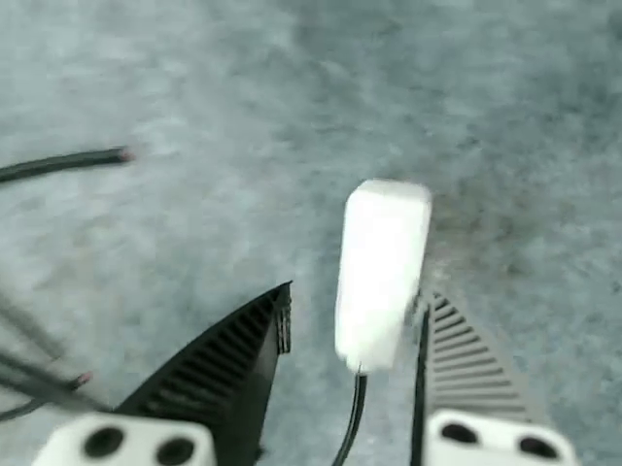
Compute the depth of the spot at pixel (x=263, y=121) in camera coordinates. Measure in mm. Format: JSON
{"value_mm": 130}
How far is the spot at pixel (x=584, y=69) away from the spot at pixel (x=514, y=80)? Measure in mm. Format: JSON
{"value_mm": 18}
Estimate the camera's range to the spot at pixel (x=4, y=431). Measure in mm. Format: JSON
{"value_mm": 189}
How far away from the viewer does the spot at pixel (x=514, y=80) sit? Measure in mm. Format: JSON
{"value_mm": 120}
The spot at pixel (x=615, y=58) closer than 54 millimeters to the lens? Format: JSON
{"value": false}
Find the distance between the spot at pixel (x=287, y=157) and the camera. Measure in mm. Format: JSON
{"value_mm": 133}
